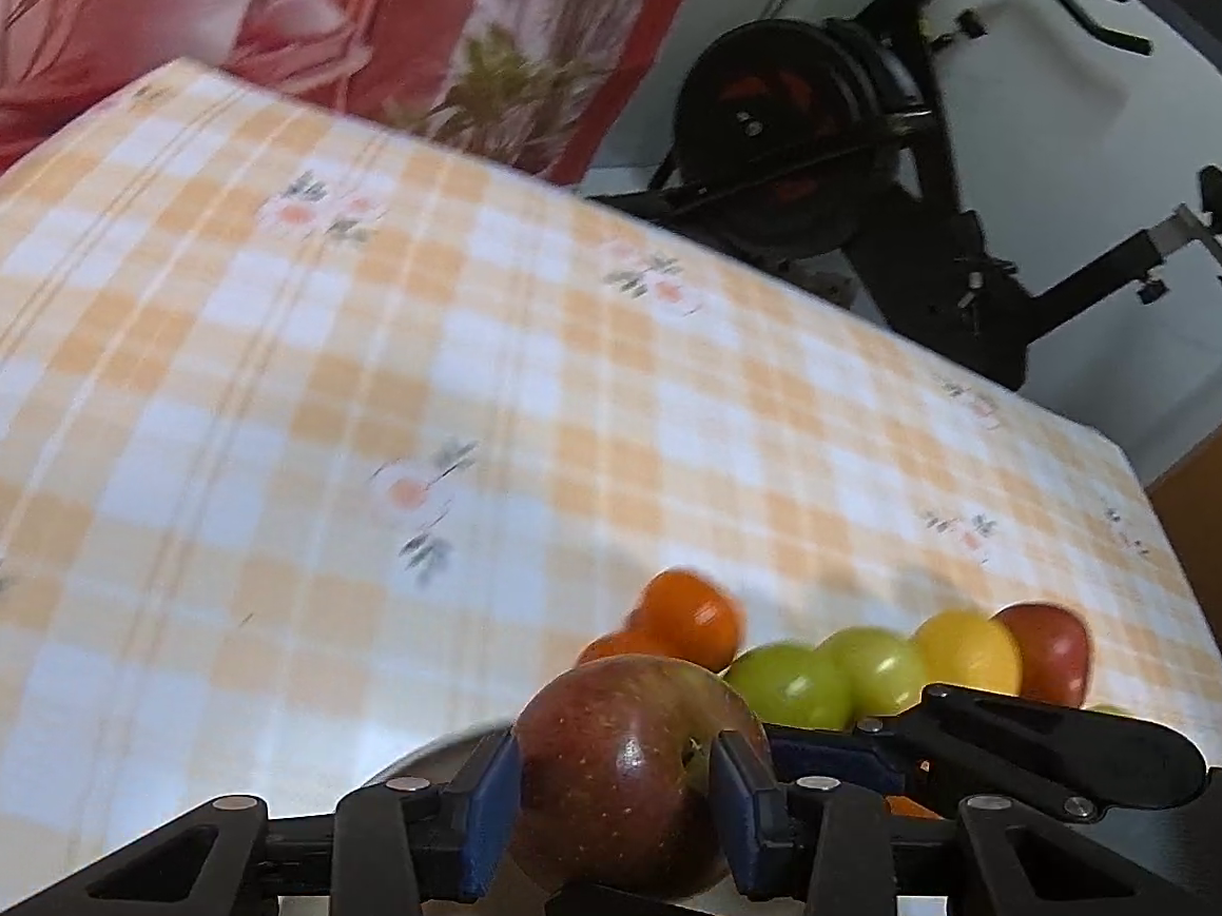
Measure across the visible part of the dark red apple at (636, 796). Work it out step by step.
Real size ≈ 5.0 cm
Opposite edges: (630, 891), (646, 655)
Apparent size = √((646 - 630)² + (891 - 655)²) = 237 px
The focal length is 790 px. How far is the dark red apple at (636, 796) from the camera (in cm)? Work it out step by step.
Distance = focal length × real size / apparent size = 790 × 5.0 / 237 = 16.7 cm
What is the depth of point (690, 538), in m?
0.33
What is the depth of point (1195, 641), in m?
0.52
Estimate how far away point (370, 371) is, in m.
0.31
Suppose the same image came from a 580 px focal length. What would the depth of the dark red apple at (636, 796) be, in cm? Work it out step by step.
Distance = focal length × real size / apparent size = 580 × 5.0 / 237 = 12.2 cm
